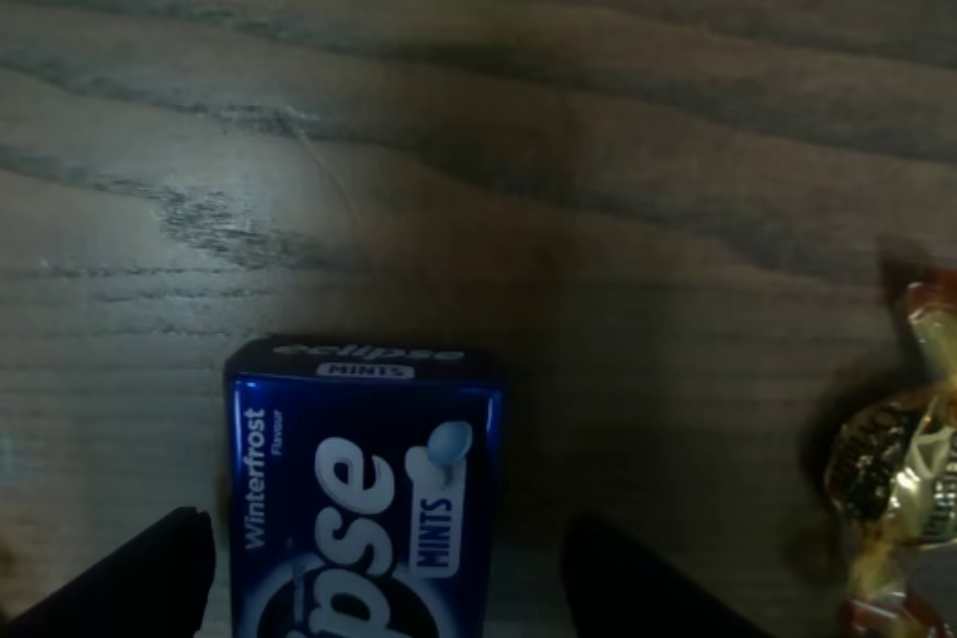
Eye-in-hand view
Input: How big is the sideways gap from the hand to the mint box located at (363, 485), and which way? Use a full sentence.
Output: Centering the tool tip on the mint box calls for a sideways translation of 0.005m to the left.
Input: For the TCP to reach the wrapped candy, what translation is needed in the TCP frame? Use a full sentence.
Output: In the tool frame, the wrapped candy is offset from the fingertips by 0.077m to the right, 0.013m up and 0.001m back.
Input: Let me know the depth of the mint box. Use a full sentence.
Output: Along the camera's viewing axis, the mint box is 0.082m out.
